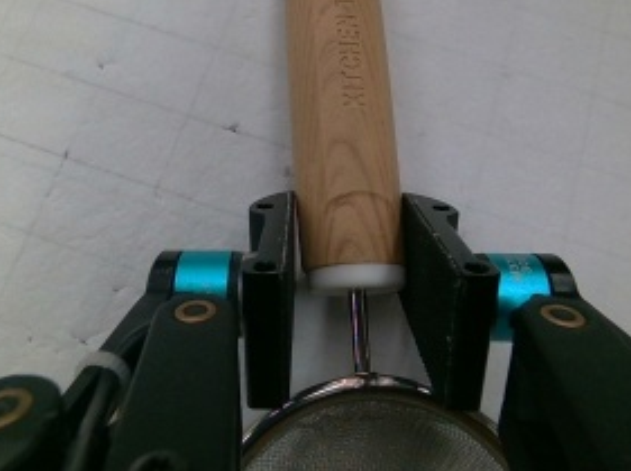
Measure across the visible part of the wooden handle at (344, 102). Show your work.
True size ≈ 1.9 cm
Opposite edges: (292, 107), (388, 99)
Apparent size = √((388 − 292)² + (107 − 99)²) = 96 px
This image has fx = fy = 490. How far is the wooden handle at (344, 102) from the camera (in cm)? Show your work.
Depth = focal length × true size / apparent size = 490 × 1.9 / 96 = 9.7 cm
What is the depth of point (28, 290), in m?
0.108
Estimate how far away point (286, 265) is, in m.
0.075
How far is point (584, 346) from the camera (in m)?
0.060
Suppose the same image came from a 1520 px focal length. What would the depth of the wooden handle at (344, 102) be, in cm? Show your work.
Depth = focal length × true size / apparent size = 1520 × 1.9 / 96 = 30.1 cm
